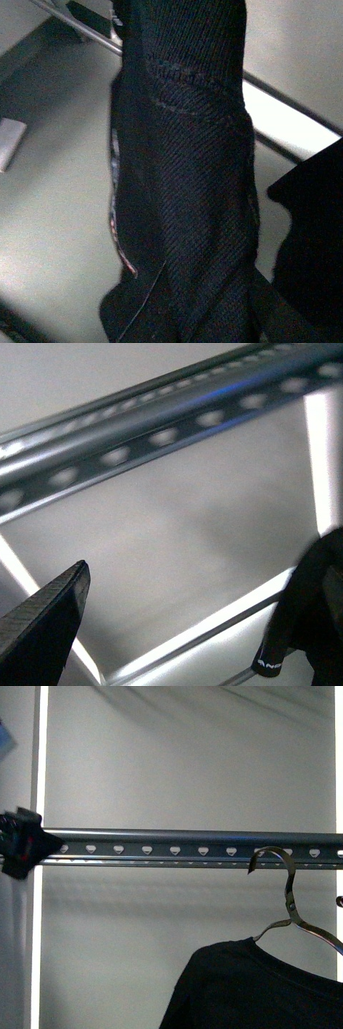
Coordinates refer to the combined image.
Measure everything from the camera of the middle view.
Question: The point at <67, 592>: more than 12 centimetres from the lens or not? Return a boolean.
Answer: False

